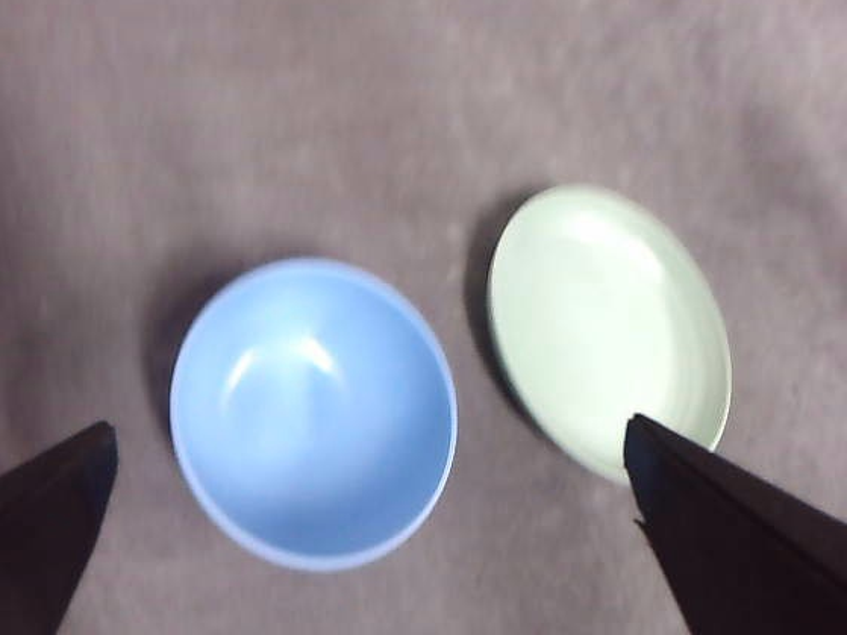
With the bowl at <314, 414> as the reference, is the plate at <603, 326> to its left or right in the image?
right
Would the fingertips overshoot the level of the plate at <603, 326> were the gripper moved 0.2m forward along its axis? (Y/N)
N
